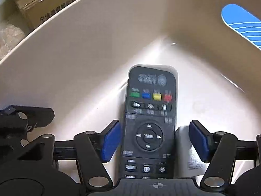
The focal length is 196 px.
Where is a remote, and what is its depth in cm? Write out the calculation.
Location: (149, 118)
Endpoints: (122, 121), (175, 125)
Size in pixels = √((175 − 122)² + (125 − 121)²) = 53 px
Actual size ≈ 5.1 cm
Distance from the camera = focal length × actual size ÷ size in pixels = 196 × 5.1 ÷ 53 = 18.9 cm
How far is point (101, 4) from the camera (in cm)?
13.6
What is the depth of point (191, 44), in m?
0.247
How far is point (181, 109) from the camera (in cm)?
21.9
